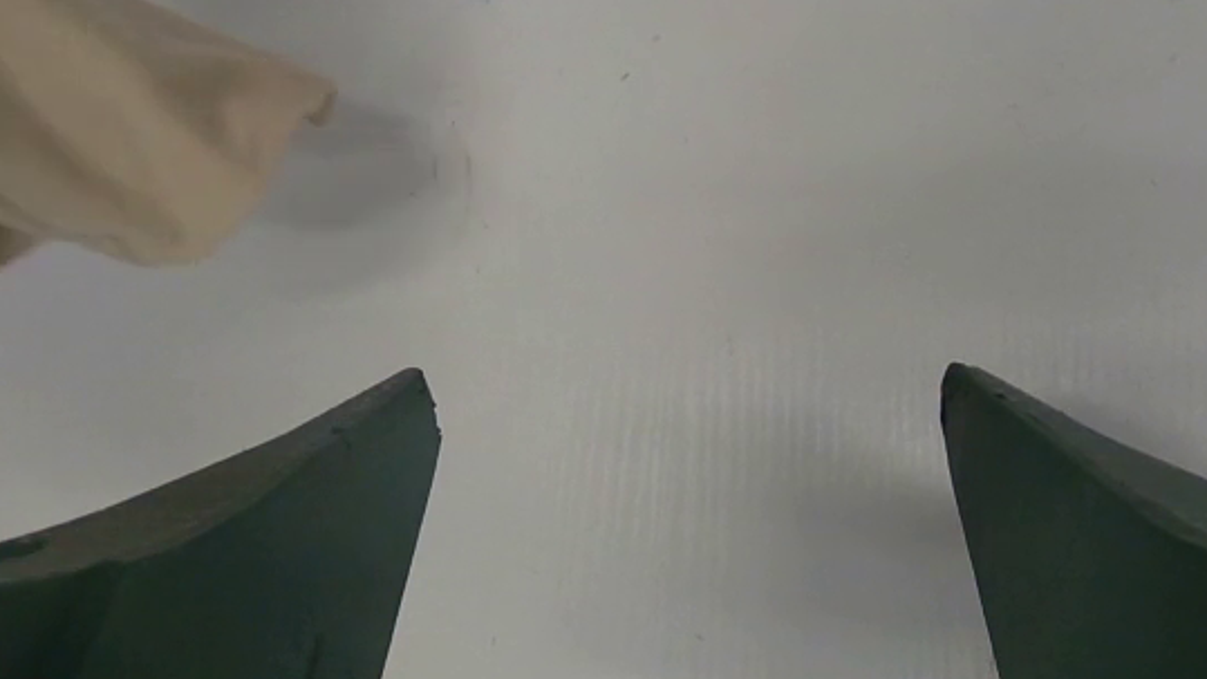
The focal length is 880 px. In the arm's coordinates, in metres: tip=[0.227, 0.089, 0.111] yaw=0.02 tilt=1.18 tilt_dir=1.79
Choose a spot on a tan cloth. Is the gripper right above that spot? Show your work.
Tan cloth: at (137, 128)
Spot straight below the gripper: (866, 429)
Offset right in the picture ~ -0.166 m
Offset up in the picture ~ 0.080 m
Picture right, in the arm's axes = (cos(yaw), sin(yaw)) = (cos(0.02), sin(0.02)) = (1.000, 0.020)
Picture up, in the arm's axes = (-sin(yaw), cos(yaw)) = (-0.020, 1.000)
Move = offset right * picture right + offset up * picture up = -0.166 * (1.000, 0.020) + 0.080 * (-0.020, 1.000) = (-0.168, 0.077) m
Goal = tip + move = (0.227, 0.089) + (-0.168, 0.077) = (0.059, 0.166) m
Distance to move = sqrt((-0.168)**2 + 0.077**2) = 0.185 m
Lined up (within 0.02 m)? 0.185 >= 0.02, so no
